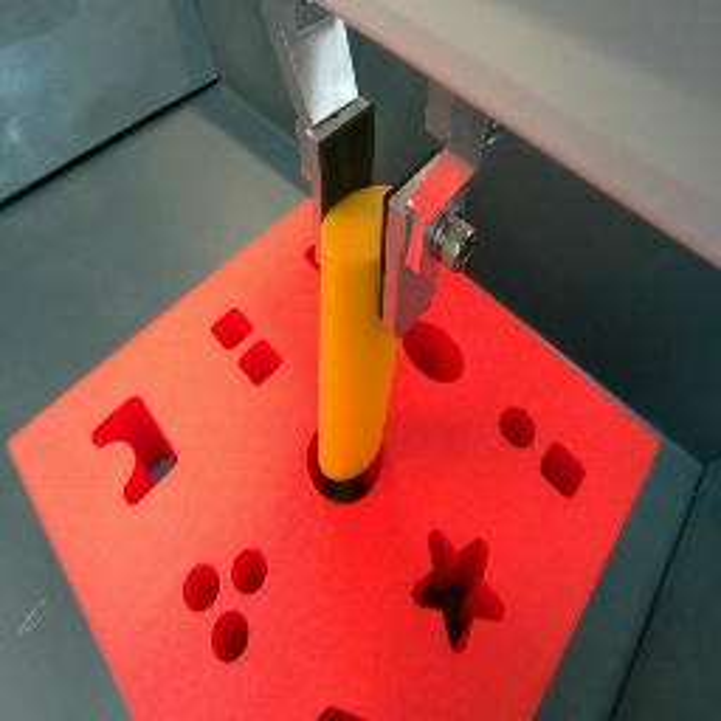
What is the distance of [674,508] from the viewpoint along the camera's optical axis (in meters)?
0.26

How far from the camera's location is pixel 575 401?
0.23 meters

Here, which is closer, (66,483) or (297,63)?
(297,63)

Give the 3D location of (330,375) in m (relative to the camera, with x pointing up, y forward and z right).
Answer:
(-0.005, 0.169, -0.008)

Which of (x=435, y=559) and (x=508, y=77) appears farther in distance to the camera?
(x=435, y=559)

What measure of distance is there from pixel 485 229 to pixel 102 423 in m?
0.26

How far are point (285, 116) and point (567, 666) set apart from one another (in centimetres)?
38.0

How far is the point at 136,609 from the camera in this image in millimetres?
178

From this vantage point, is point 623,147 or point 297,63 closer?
point 623,147

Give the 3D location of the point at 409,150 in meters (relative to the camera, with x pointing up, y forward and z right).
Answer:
(0.117, 0.326, 0.043)

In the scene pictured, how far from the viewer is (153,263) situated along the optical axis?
33.6 centimetres

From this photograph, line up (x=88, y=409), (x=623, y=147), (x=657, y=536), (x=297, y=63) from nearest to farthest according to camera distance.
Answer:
(x=623, y=147)
(x=297, y=63)
(x=88, y=409)
(x=657, y=536)

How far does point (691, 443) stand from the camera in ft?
0.89

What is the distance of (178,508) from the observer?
0.20 m

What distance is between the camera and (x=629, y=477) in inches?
8.28

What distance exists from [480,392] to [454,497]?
48 millimetres

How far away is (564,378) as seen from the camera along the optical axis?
0.774ft

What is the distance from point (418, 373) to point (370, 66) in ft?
0.61

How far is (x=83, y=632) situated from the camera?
8.64 inches

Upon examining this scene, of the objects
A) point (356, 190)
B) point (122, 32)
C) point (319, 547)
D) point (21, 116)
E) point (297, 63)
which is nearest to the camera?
point (297, 63)

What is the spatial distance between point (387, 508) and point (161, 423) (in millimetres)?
115

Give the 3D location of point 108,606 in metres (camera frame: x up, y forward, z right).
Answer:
(-0.076, 0.178, -0.100)
